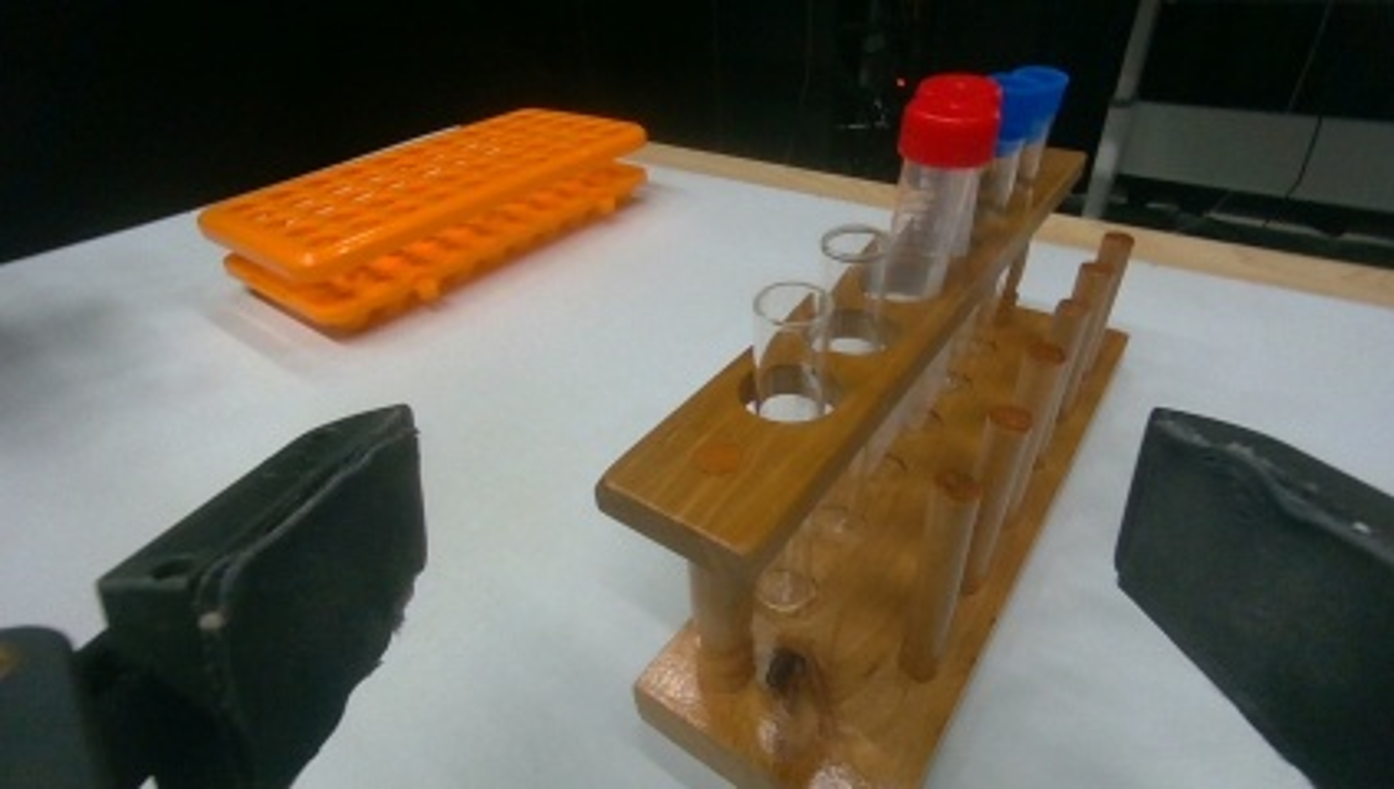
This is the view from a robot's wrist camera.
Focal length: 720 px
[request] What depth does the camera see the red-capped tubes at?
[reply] roughly 0.154 metres
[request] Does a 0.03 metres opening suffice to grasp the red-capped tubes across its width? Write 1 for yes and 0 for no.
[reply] 1
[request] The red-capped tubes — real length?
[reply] roughly 0.057 metres
